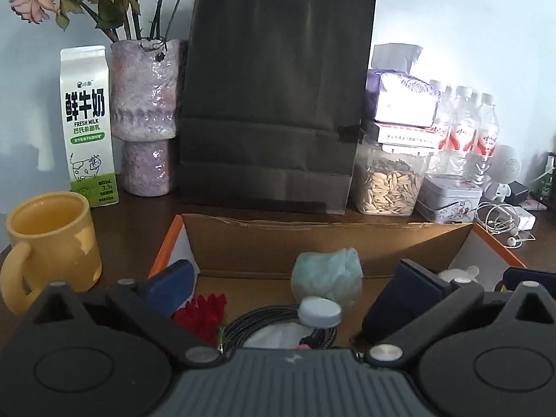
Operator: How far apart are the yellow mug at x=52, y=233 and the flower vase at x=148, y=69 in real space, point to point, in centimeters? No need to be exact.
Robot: About 27 cm
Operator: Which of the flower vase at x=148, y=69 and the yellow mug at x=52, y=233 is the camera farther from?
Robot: The flower vase
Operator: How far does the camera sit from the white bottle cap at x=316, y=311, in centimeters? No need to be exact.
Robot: About 21 cm
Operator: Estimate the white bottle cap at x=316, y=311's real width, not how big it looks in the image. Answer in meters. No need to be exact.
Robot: About 0.03 m
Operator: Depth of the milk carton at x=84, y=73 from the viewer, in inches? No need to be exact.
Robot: About 13 in
